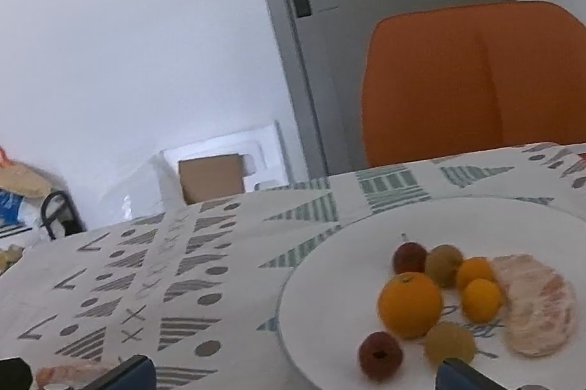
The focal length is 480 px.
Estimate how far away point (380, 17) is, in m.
1.505
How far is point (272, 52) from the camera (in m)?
1.596
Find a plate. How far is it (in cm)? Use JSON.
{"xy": [327, 314], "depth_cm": 28.2}
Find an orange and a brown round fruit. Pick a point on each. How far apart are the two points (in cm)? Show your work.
Orange: pixel (482, 297), depth ≈ 25.6 cm
Brown round fruit: pixel (380, 354), depth ≈ 24.1 cm
Difference in the image plane ≈ 6.9 cm
Depth difference = 25.6 − 24.1 = 1.5 cm
Distance = √(difference in the image plane² + depth difference²) = √(6.9² + 1.5²) = 7.1 cm
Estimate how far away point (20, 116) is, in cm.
172.9
